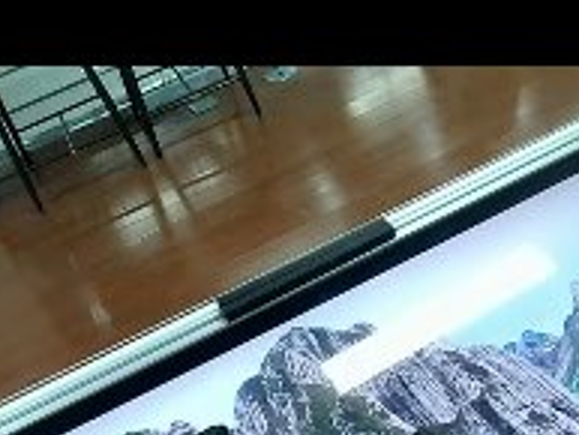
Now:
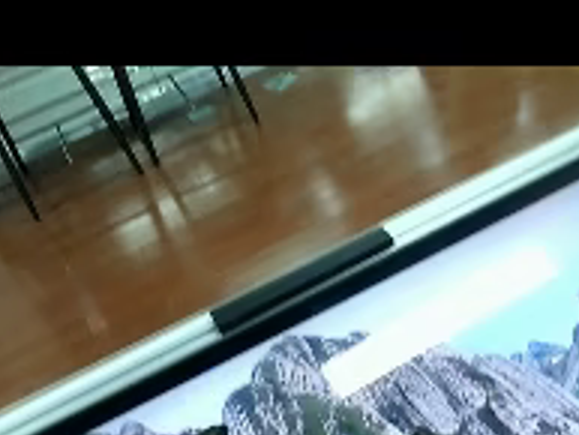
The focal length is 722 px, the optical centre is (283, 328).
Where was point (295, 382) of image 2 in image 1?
[303, 373]
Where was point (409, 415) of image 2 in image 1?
[410, 405]
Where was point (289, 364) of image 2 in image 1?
[297, 356]
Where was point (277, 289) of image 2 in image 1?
[282, 282]
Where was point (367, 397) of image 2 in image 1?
[370, 388]
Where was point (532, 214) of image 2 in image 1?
[528, 211]
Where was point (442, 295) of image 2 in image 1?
[441, 289]
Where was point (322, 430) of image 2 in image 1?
[329, 418]
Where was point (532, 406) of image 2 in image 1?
[524, 397]
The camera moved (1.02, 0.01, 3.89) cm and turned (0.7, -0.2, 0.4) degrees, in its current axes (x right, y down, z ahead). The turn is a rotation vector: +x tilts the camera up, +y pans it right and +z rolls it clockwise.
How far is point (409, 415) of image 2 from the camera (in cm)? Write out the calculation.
Match in image 1: (410, 405)
Lens distortion: small
With the camera's turn undone = (410, 405) rotated by (-0.7, 0.2, -0.4) degrees = (413, 413)
Disparity in x = 413 − 409 = 4 px, too small to triangulate
Depth ≈ 79.2 cm
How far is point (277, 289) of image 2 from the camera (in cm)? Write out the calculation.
Match in image 1: (282, 282)
Lens distortion: small
With the camera's turn undone = (282, 282) rotated by (-0.7, 0.2, -0.4) degrees = (284, 291)
Disparity in x = 284 − 277 = 7 px, too small to triangulate
Depth ≈ 100.9 cm
